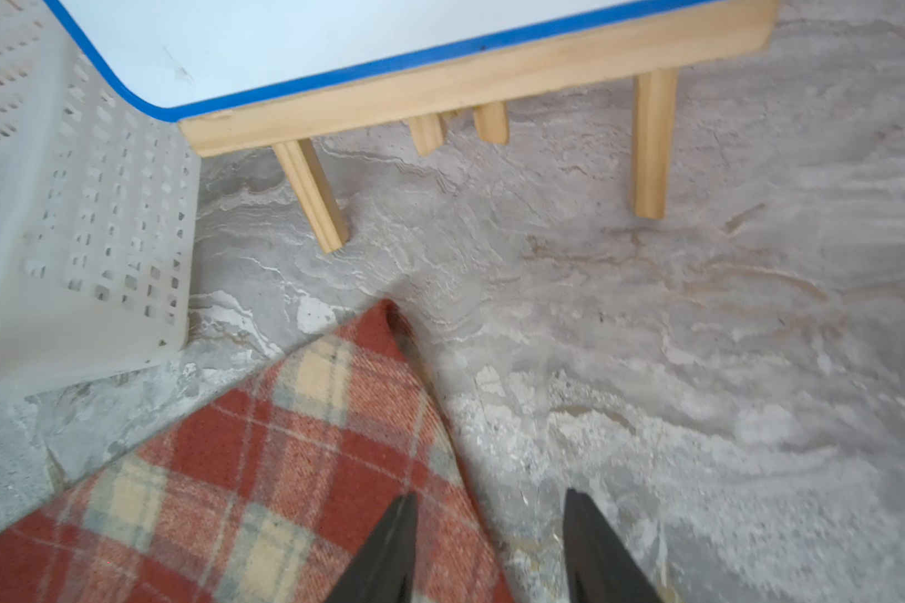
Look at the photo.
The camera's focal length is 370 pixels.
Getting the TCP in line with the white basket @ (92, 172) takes 18.6 cm left and 6.3 cm up.
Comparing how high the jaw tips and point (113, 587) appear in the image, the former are higher.
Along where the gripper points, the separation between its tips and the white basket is 11.2 cm.
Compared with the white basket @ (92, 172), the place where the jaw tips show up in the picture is lower.
